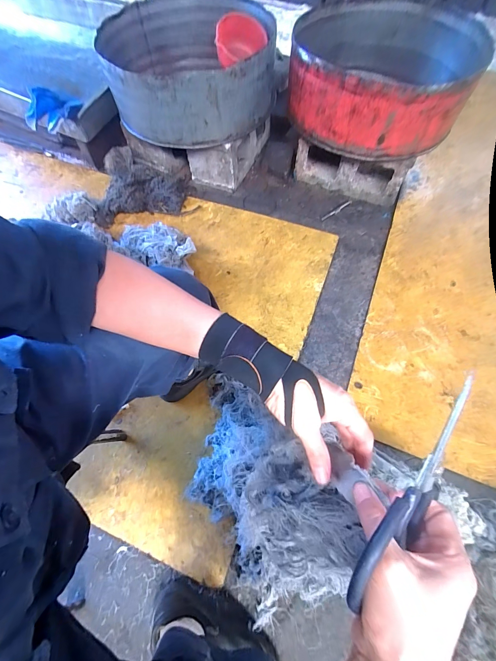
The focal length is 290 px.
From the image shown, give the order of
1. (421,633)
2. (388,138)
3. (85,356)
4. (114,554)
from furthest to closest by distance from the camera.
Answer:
(388,138) > (114,554) > (85,356) > (421,633)

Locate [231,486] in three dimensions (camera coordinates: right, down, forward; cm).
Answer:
(-3.0, 29.7, 55.9)

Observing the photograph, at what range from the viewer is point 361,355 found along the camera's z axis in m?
0.808

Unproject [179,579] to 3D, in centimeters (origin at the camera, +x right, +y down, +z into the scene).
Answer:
(-14.3, 52.2, 61.9)

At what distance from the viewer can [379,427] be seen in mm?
725

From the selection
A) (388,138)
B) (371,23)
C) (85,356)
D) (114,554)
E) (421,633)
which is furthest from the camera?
(371,23)

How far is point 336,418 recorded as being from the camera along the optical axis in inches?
10.90

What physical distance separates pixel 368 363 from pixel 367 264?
337mm

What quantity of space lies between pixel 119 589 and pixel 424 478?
0.712 meters

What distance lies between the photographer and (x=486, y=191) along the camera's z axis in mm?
1041

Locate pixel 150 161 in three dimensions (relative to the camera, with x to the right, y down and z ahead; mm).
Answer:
(-383, -667, 1139)

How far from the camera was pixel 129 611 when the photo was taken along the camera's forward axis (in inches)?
23.62

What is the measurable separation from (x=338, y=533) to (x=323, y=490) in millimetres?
41

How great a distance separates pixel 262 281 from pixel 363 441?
67.9 centimetres

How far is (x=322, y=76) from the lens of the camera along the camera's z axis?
2.495ft

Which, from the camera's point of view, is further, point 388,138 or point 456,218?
point 456,218

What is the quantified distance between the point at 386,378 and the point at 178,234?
78.8cm

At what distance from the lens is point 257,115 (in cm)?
91.2

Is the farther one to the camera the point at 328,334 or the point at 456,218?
the point at 456,218

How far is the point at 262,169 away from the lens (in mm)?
1113

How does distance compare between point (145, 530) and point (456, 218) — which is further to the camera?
point (456, 218)

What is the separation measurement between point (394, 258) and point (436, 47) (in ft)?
2.223

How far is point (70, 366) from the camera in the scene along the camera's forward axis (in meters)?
0.346
